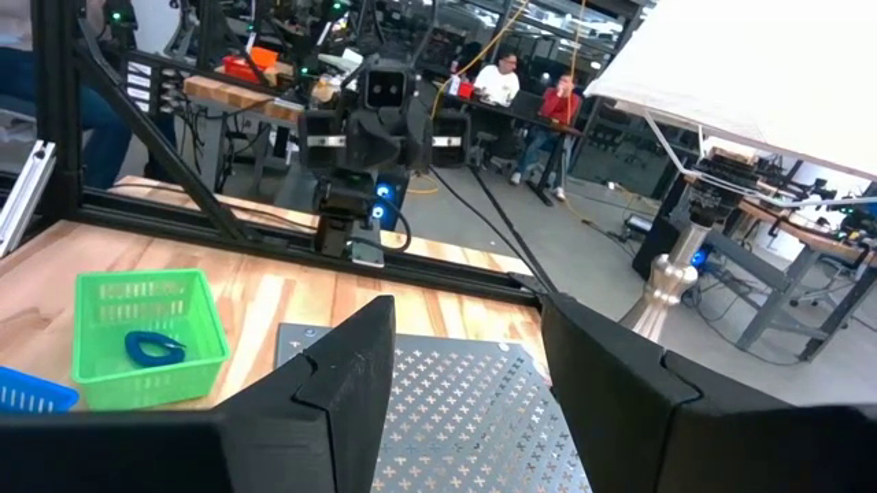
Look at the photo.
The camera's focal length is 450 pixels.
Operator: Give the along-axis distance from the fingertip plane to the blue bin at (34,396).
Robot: Still 16.4 cm.
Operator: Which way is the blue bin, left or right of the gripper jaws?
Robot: Hmm, left.
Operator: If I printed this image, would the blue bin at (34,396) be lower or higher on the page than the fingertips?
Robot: In the image, the blue bin at (34,396) appears lower than the fingertips.
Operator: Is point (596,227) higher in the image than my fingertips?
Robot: Yes.
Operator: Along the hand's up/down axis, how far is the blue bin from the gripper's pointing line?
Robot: Offset is 16.0 cm down.
